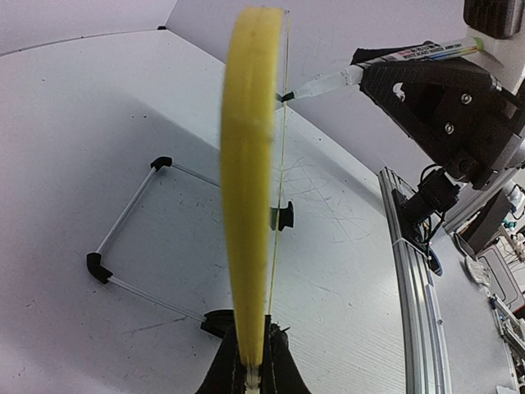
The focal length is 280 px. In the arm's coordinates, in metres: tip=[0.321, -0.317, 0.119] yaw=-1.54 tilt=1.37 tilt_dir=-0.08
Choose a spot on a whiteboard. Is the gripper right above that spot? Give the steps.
Whiteboard: pixel (180, 238)
Where the gripper would land: (171, 382)
Gap right in the picture ≈ -0.016 m (measured in the arm's xy plane; from this camera angle, the point appears right of the landing spot)
Gap up in the picture ≈ 0.131 m
Picture right, in the arm's axes = (cos(yaw), sin(yaw)) = (cos(-1.54), sin(-1.54)) = (0.031, -1.000)
Picture up, in the arm's axes = (-sin(yaw), cos(yaw)) = (1.000, 0.031)
Move = gap right × picture right + gap up × picture up = -0.016 × (0.031, -1.000) + 0.131 × (1.000, 0.031) = (0.131, 0.020) m
Target = tip + move = (0.321, -0.317) + (0.131, 0.020) = (0.452, -0.297) m
Distance to move = √(0.131² + 0.020²) = 0.133 m
Lined up (within 0.02 m)? 0.133 ≥ 0.02, so no
